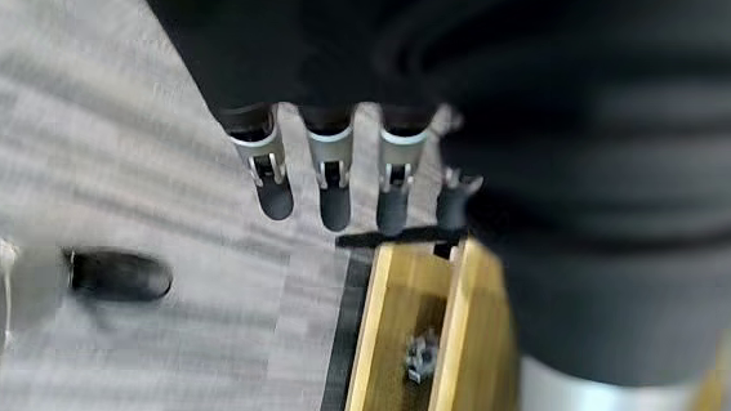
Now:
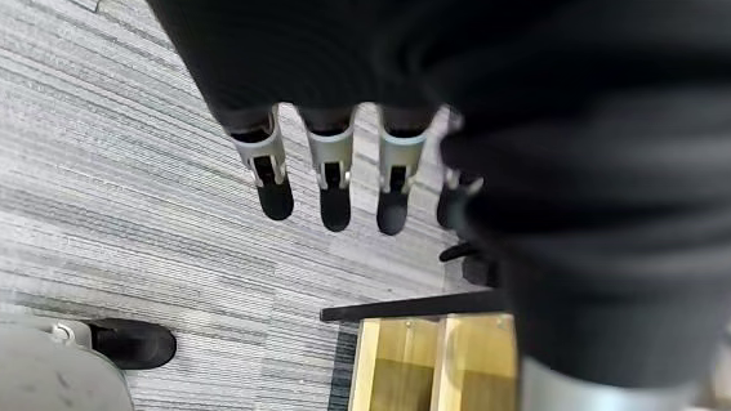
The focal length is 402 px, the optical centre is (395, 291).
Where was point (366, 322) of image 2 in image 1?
[382, 246]
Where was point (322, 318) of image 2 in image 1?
[337, 245]
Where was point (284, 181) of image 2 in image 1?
on the gripper
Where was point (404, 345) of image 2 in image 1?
[412, 272]
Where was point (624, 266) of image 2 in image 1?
on the gripper
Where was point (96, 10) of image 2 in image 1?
out of view
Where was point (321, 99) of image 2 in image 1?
on the gripper
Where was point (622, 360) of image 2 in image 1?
on the gripper
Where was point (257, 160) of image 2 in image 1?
on the gripper
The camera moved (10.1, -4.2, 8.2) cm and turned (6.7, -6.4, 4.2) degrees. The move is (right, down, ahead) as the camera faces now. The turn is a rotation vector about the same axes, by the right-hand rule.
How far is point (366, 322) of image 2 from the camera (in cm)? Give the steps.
Match in image 1: (382, 246)
Lens distortion: small
With the camera's turn undone = (382, 246) rotated by (-6.7, 6.4, -4.2) degrees = (425, 293)
Parallax in x = 425 - 366 = 59 px
Pixels from centre = 425 - 395 = 30 px
Depth = (focal length × move right - pixels from centre × move ahead) / parallax = (402 × 10.1 - 30 × 8.2) / 59 = (4060.2 - 246) / 59 = 3814.2 / 59 = 64.6 cm
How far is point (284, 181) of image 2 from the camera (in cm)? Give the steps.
Match in image 1: it moves with the camera, so can't triangulate
Depth ≈ 17.0 cm
